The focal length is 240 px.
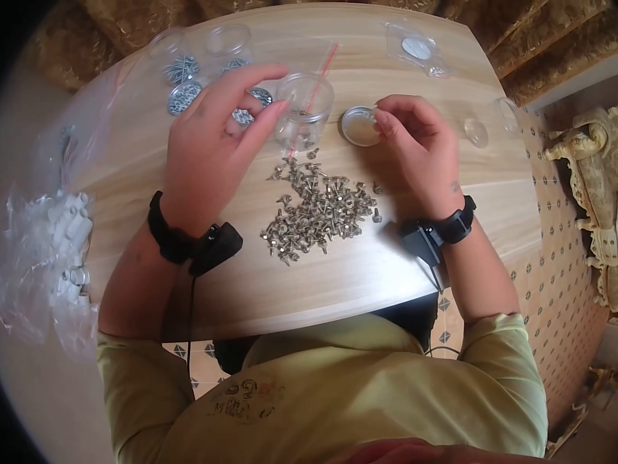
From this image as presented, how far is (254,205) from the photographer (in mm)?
314

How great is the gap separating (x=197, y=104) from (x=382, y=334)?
1.242 ft

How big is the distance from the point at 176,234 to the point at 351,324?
0.286 m

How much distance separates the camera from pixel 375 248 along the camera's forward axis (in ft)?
1.040

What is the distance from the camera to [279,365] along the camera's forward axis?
0.268m

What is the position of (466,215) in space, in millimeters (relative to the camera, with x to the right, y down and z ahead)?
(184, -21, 236)

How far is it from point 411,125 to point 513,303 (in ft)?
1.022

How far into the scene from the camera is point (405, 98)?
209mm

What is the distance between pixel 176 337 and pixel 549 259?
2092 mm

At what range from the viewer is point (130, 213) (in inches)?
12.07

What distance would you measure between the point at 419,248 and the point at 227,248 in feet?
0.749

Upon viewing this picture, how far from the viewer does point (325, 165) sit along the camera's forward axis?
0.316m

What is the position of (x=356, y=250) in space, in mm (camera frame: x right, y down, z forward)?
(64, 25, 315)

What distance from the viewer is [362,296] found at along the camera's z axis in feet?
1.047

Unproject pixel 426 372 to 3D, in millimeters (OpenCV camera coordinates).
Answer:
(135, 167, 221)

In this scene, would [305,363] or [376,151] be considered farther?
[376,151]

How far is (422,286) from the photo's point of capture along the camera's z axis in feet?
1.052

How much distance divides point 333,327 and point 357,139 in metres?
0.286

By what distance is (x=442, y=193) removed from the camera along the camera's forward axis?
0.227 m
